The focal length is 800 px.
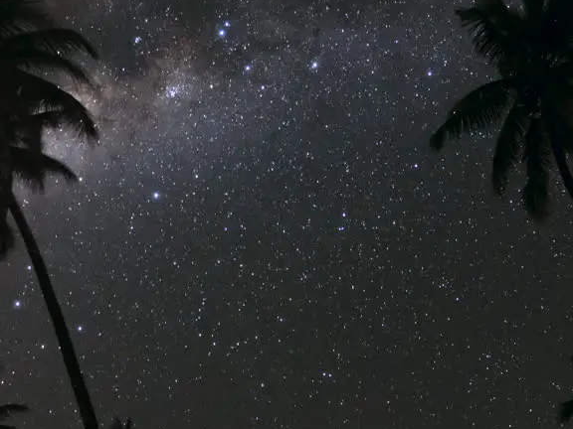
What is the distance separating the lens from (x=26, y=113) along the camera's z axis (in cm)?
1689

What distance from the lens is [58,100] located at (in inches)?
726

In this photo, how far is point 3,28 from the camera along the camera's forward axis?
1788cm

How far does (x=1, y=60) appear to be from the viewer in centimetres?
1749

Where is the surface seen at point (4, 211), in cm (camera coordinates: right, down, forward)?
(-639, -10, 1823)

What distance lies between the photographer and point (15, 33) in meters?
18.2

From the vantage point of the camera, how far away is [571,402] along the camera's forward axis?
3959 centimetres

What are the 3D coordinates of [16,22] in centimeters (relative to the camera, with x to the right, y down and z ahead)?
(-607, -434, 1785)

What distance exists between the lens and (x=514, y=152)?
21.4 m

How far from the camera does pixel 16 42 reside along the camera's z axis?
17906mm

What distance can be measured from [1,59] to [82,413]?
7.87 m

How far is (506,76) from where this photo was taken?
21142 millimetres

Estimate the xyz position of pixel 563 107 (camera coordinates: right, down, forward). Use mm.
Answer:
(7161, -2770, 20315)
